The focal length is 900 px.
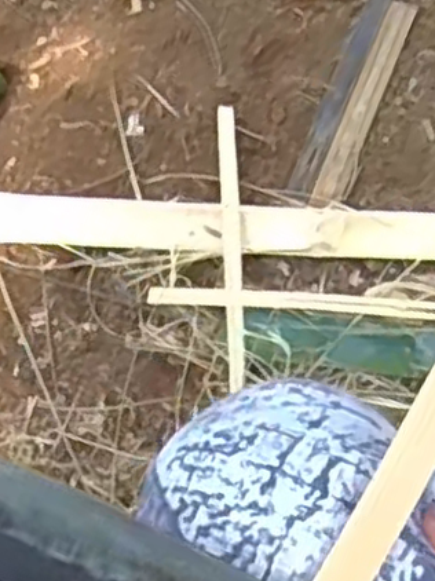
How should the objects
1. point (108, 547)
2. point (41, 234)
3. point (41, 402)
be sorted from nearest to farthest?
point (108, 547) → point (41, 402) → point (41, 234)

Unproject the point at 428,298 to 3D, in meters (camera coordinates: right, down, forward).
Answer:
(0.186, 0.007, 0.793)

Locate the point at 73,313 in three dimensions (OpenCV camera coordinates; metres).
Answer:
(-0.136, 0.022, 0.857)

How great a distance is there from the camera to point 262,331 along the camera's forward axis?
0.808 meters

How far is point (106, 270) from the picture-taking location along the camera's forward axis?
33.97 inches

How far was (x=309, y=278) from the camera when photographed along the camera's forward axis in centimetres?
85.5

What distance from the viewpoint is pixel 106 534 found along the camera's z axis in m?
0.265

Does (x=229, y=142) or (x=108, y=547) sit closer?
(x=108, y=547)

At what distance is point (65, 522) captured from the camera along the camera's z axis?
0.262 metres

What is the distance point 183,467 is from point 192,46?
0.707 m

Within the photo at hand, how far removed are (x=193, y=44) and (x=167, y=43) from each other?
2.8 centimetres

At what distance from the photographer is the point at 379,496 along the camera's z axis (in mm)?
292

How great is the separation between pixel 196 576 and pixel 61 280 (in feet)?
2.050

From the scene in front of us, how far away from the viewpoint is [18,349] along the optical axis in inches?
33.09

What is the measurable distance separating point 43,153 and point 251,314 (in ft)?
0.933

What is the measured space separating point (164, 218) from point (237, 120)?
0.127 m

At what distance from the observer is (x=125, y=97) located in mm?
943

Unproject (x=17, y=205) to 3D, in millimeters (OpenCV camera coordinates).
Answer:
(-198, -83, 910)

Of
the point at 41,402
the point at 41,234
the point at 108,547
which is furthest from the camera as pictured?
the point at 41,234

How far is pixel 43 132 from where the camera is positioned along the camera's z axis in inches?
36.88

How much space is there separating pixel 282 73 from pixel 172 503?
2.246ft

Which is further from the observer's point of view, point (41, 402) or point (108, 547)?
point (41, 402)

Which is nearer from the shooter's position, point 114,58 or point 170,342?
point 170,342
